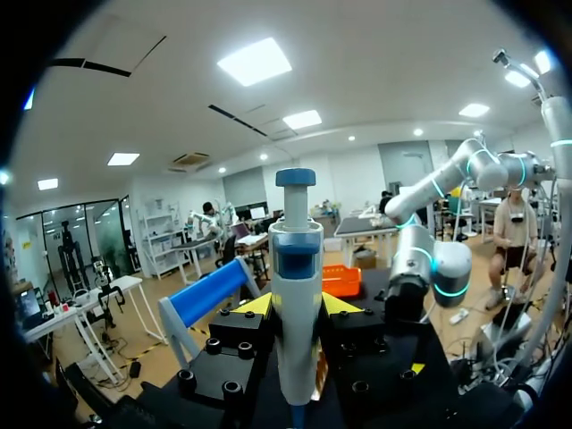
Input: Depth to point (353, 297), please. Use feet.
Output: 2.3
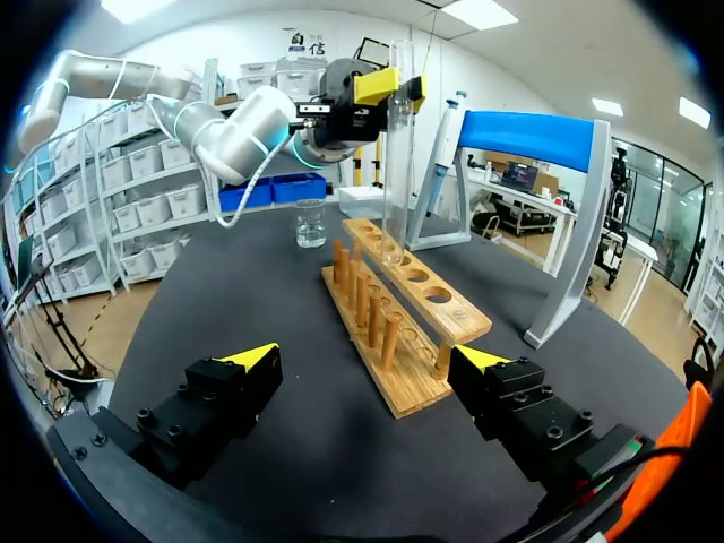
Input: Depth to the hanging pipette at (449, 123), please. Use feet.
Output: 1.0
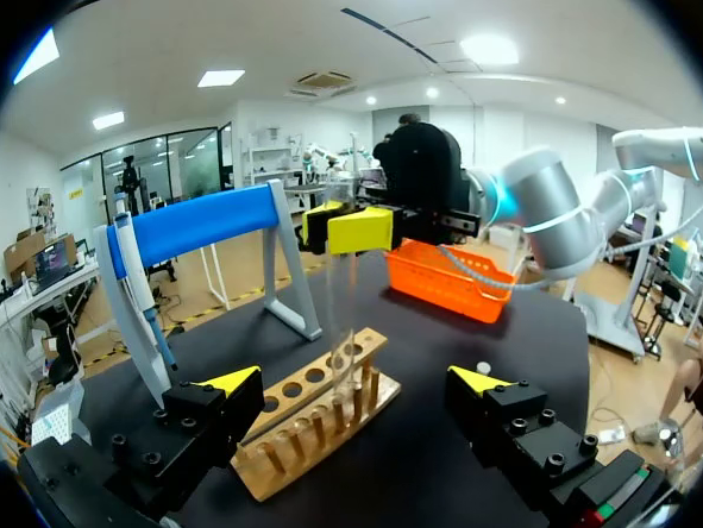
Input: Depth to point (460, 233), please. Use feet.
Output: 0.6
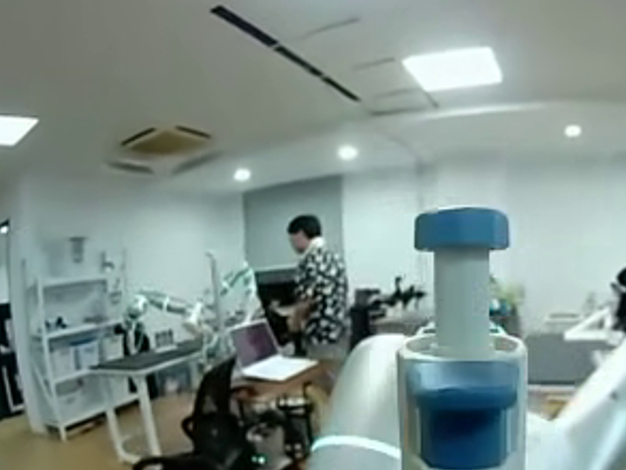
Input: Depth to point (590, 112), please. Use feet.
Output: 10.8
